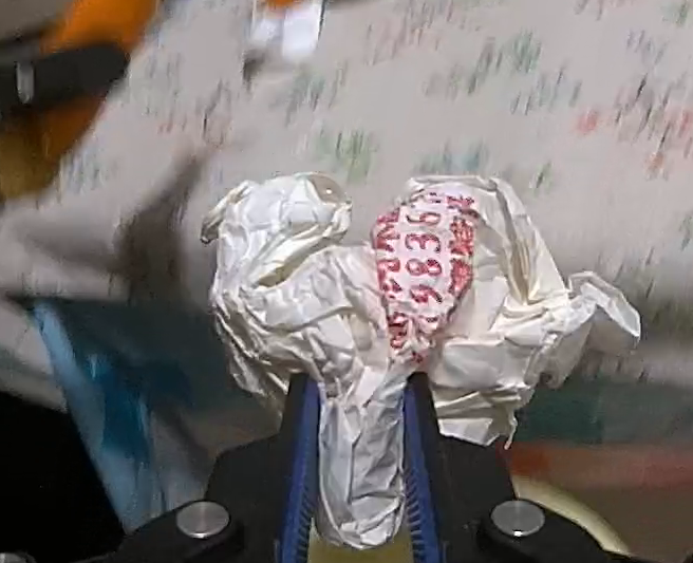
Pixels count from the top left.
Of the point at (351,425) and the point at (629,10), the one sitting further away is the point at (629,10).
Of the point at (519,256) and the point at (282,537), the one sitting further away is the point at (519,256).
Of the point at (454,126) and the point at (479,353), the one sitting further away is the point at (454,126).
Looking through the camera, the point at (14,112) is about fifteen centimetres away.
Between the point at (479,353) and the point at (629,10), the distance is twenty-one centimetres.
